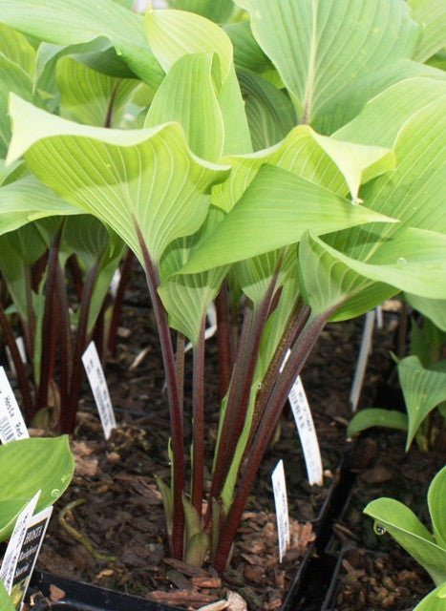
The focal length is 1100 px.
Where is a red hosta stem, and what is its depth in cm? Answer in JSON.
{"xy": [171, 397], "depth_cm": 62.4}
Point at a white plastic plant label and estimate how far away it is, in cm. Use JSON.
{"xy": [306, 430], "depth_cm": 75.0}
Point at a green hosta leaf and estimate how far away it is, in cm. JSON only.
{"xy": [118, 174], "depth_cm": 51.7}
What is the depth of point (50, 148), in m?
0.506
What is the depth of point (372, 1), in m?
0.659
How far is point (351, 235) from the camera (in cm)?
59.2
